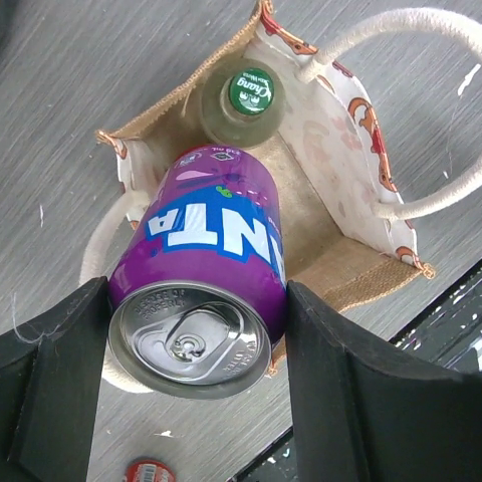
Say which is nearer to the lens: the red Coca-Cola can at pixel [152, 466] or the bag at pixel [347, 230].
the bag

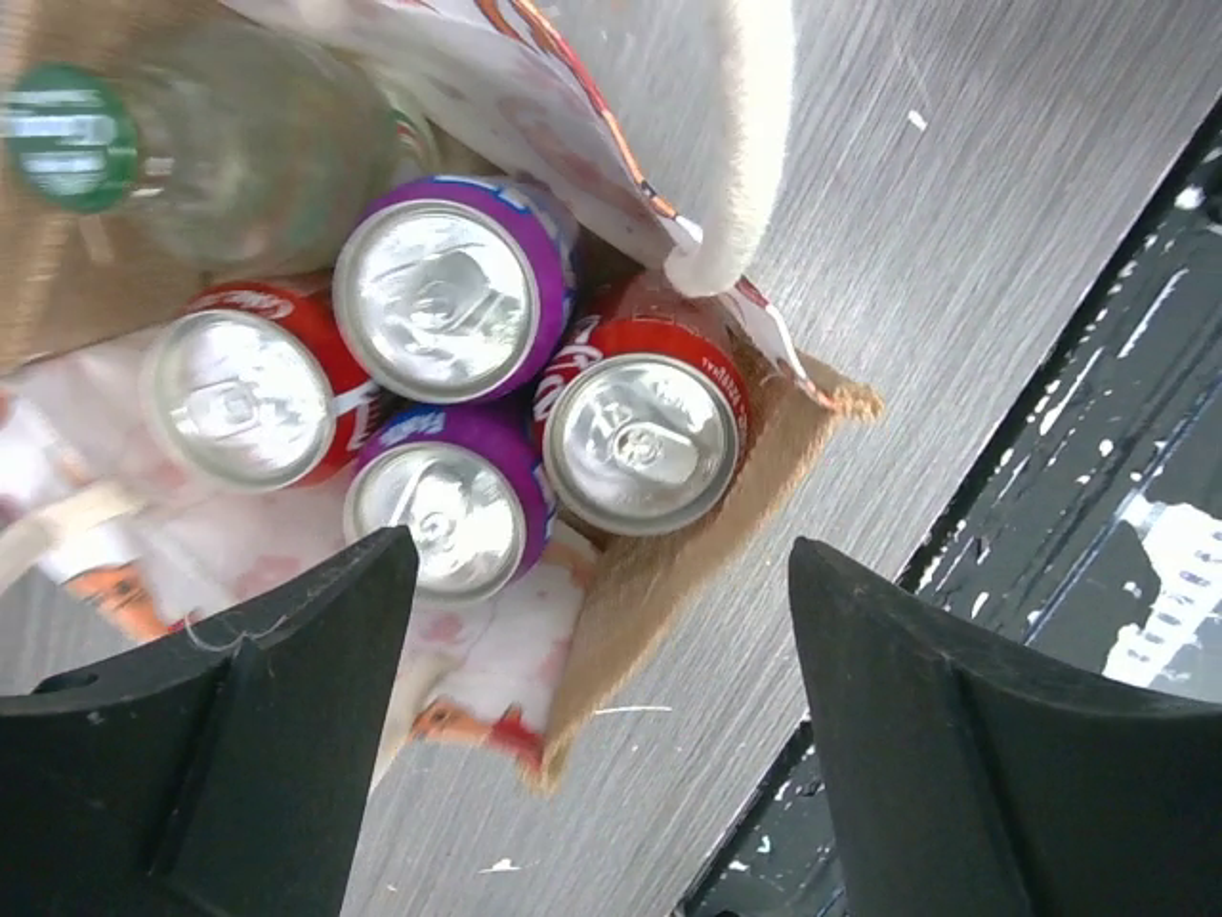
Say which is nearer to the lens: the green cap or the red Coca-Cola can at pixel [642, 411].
the green cap

